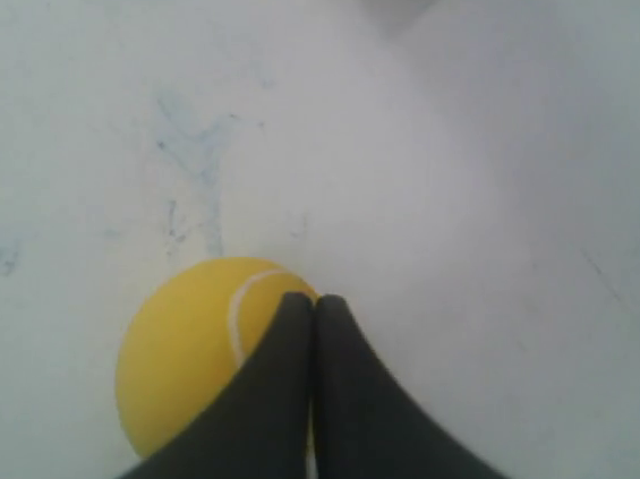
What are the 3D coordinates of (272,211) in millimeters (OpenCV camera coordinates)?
(-15, -9, 178)

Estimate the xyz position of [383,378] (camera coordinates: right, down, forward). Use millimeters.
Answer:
(11, 23, 95)

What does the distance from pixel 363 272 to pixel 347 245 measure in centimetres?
1.0

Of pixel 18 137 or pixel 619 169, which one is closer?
pixel 18 137

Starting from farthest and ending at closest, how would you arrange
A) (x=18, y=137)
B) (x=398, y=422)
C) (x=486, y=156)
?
(x=486, y=156)
(x=18, y=137)
(x=398, y=422)

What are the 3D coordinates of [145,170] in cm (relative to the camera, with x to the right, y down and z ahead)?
(-5.3, -2.1, 17.0)

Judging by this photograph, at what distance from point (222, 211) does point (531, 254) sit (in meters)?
0.107

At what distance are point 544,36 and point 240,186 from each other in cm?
11.7

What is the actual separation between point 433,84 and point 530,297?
80mm

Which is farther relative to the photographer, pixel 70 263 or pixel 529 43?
pixel 529 43

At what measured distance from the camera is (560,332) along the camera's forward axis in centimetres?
19.7

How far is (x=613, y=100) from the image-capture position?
0.198m

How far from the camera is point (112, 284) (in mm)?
170

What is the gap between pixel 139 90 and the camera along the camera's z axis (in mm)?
169

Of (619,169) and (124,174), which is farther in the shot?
(619,169)

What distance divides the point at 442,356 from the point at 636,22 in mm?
138

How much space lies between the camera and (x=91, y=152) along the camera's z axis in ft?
0.549

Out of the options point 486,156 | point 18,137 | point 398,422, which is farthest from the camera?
point 486,156

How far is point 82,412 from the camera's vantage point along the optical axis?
16.9cm

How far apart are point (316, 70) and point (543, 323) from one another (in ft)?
0.380

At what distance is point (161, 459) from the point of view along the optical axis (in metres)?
0.069

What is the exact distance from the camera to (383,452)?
0.244ft

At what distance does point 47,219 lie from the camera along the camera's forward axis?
0.544ft
